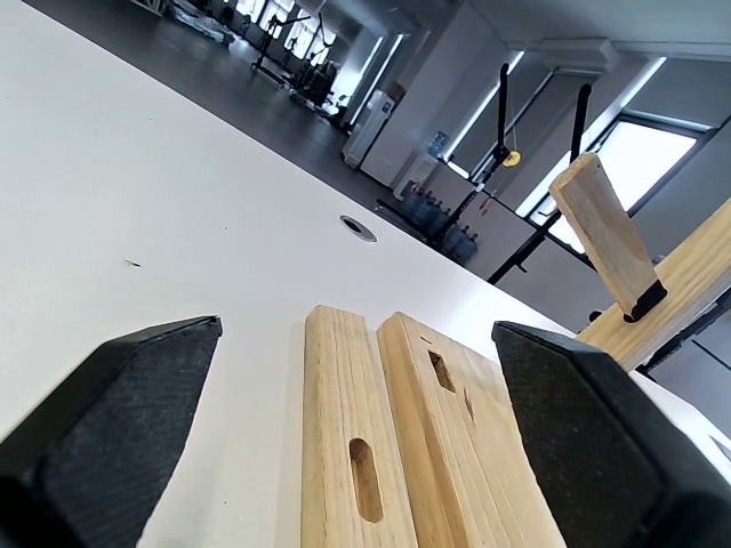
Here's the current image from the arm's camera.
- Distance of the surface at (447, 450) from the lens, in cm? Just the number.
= 16.3
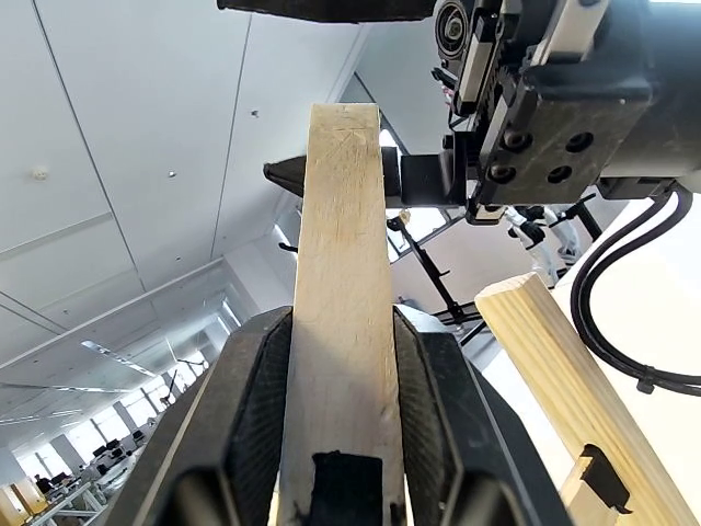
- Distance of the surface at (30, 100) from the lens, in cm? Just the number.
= 117.9
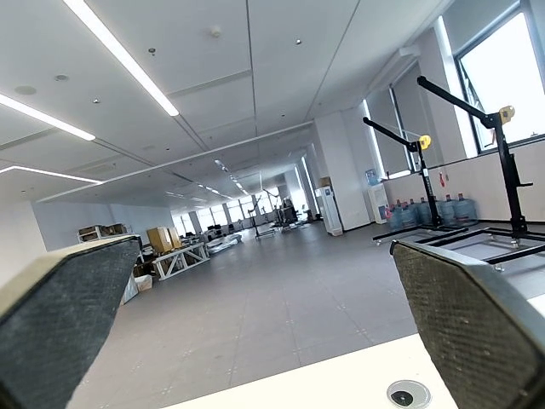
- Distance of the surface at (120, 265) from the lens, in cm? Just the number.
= 8.5
